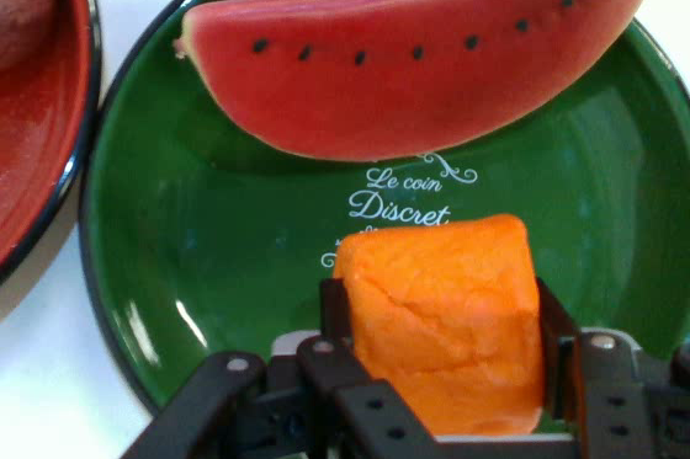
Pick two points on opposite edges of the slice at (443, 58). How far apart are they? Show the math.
Real size ≈ 14.0 cm
Edges: (213, 94), (623, 30)
Size in pixels = √((623 - 213)² + (94 - 30)²) = 415 px
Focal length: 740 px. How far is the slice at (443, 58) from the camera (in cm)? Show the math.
Depth = focal length · real size / size in pixels = 740 · 14.0 / 415 = 25.0 cm
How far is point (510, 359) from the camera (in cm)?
16.4
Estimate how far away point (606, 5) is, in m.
0.243
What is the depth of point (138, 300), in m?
0.272
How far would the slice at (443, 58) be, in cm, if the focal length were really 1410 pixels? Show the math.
Depth = focal length · real size / size in pixels = 1410 · 14.0 / 415 = 47.6 cm
